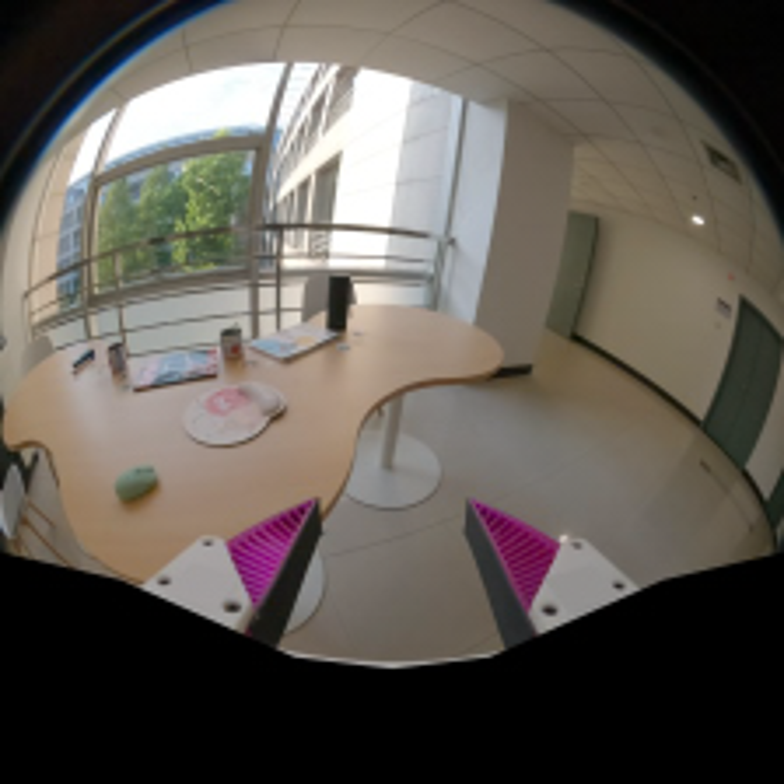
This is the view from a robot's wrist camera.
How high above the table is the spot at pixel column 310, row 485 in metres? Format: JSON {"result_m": 0.000}
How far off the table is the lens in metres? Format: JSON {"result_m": 0.404}
